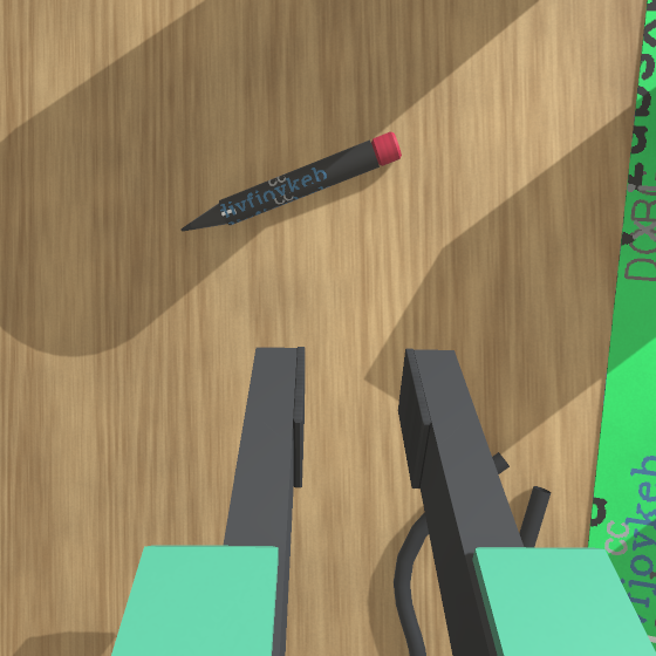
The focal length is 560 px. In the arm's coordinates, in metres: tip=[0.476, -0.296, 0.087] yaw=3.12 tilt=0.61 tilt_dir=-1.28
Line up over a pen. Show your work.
Pen: at (301, 182)
Where the gripper would land if lowered vertically: (379, 364)
Error right in the picture ≈ -0.027 m
Error up in the picture ≈ 0.064 m
Picture right, in the arm's axes = (cos(yaw), sin(yaw)) = (cos(3.12), sin(3.12)) = (-1.000, 0.022)
Picture up, in the arm's axes = (-sin(yaw), cos(yaw)) = (-0.022, -1.000)
Move = error right × picture right + error up × picture up = -0.027 × (-1.000, 0.022) + 0.064 × (-0.022, -1.000) = (0.026, -0.065) m
Goal = tip + move = (0.476, -0.296) + (0.026, -0.065) = (0.502, -0.361) m
Length of the move = √(0.026² + (-0.065)²) = 0.070 m
Lined up before moving (within 0.02 m)? 0.070 ≥ 0.02, so no
